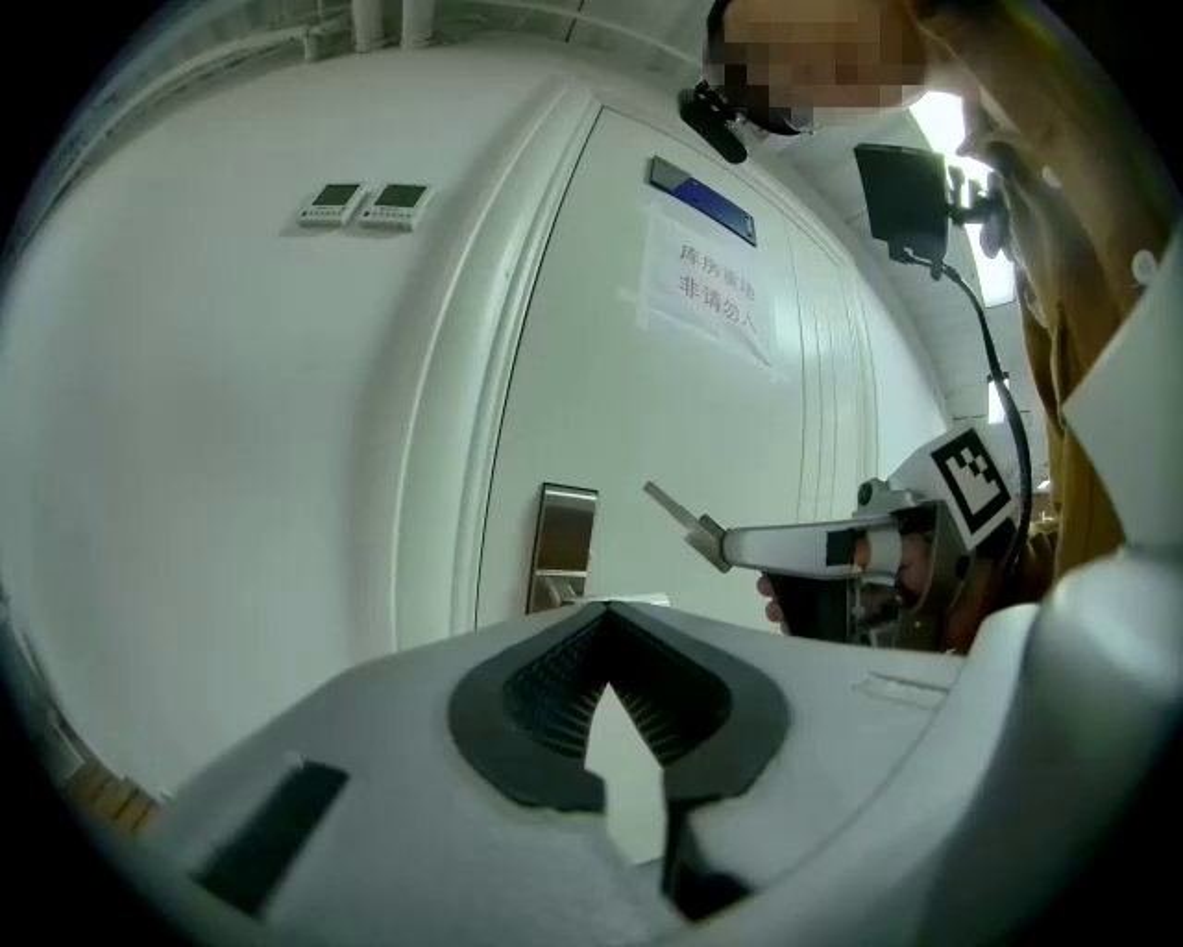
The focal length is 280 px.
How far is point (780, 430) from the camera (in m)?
0.495
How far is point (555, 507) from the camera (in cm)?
33.4
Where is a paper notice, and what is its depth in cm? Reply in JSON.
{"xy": [707, 295], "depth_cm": 42.8}
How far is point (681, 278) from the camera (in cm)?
40.9
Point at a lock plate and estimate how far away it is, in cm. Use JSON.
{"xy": [564, 546], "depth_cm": 33.7}
